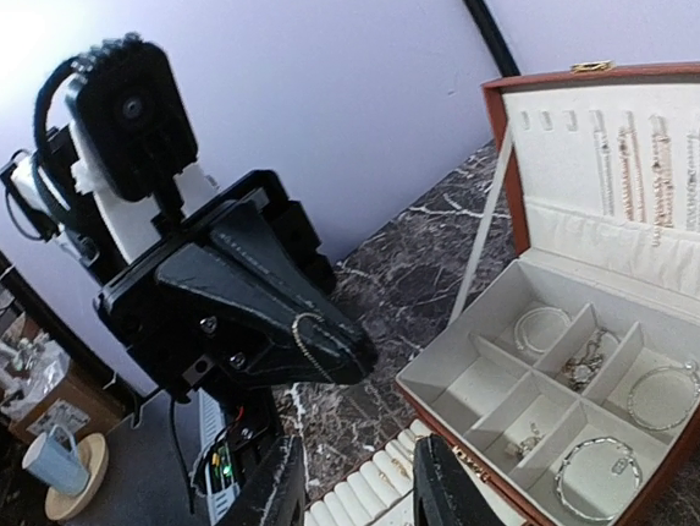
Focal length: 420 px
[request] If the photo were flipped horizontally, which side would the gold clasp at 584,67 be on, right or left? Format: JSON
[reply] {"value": "left"}
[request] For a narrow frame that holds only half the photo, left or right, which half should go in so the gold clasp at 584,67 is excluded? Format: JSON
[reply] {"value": "left"}
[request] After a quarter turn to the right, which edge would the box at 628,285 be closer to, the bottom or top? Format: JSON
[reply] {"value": "bottom"}
